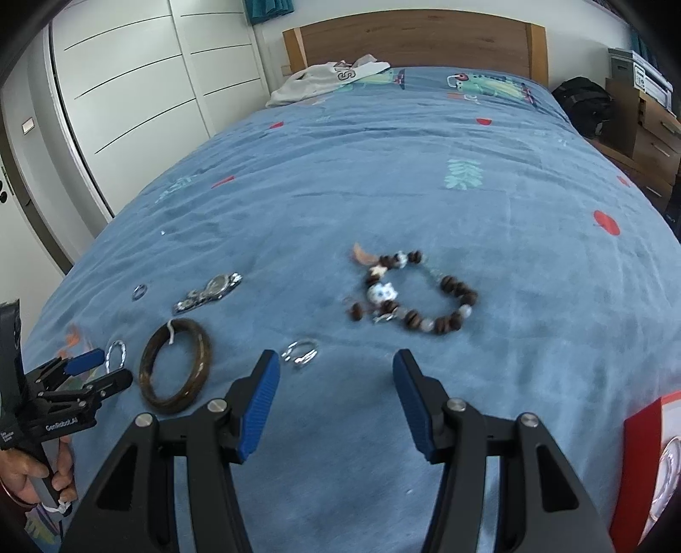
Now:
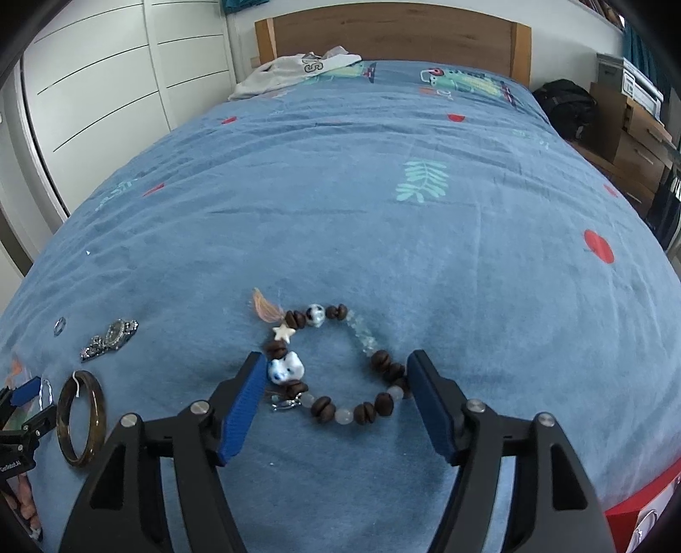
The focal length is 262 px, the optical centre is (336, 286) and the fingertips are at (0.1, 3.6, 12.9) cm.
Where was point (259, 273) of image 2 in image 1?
[356, 232]
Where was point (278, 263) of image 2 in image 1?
[368, 226]
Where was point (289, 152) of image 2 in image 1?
[350, 151]
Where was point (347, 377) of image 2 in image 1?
[428, 297]
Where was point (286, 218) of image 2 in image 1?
[365, 198]
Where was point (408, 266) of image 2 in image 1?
[462, 229]
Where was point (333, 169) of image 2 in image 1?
[392, 165]
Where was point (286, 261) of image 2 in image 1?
[374, 224]
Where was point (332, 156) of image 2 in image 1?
[387, 155]
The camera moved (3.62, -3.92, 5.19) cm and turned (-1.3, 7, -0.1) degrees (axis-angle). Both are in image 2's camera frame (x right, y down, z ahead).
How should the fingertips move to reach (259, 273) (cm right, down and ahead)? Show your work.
In image 1: (356, 232)
Lens distortion: small
Corrected for the turn = (356, 232) rotated by (1.3, -7, 0.1) degrees = (324, 226)
Parallax in x = 324 - 259 = 65 px
Pixels from centre = 324 - 336 = -12 px
Depth = (focal length * move right - pixels from centre * move ahead) / parallax = (262 * 3.62 - (-12) * 5.19) / 65 = (948.44 - (-62.28)) / 65 = 1010.72 / 65 = 15.5 cm
Right of the camera = (x - centre x) * depth / focal length = (259 - 336) * 15.5 / 262 = -4.6 cm
Down from the camera = (y - centre y) * depth / focal length = (273 - 286) * 15.5 / 262 = -0.8 cm
From the fingertips = (right, down, depth) - fingertips = (-4.6, -0.8, 15.5) - (0.1, 3.6, 12.9) = (-4.7, -4.4, 2.6) cm
Would closing now pinch that exact spot? no
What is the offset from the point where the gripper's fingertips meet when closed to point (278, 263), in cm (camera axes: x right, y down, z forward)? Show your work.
In image 1: (368, 226)
Lens distortion: small
Corrected for the turn = (368, 226) rotated by (1.3, -7, 0.1) degrees = (336, 220)
Parallax in x = 336 - 278 = 58 px
Pixels from centre = 336 - 336 = 0 px
Depth = (focal length * move right - pixels from centre * move ahead) / parallax = (262 * 3.62 - 0 * 5.19) / 58 = (948.44 - 0) / 58 = 948.44 / 58 = 16.4 cm
Right of the camera = (x - centre x) * depth / focal length = (278 - 336) * 16.4 / 262 = -3.6 cm
Down from the camera = (y - centre y) * depth / focal length = (263 - 286) * 16.4 / 262 = -1.4 cm
From the fingertips = (right, down, depth) - fingertips = (-3.6, -1.4, 16.4) - (0.1, 3.6, 12.9) = (-3.7, -5.0, 3.5) cm
Would closing now pinch that exact spot? no
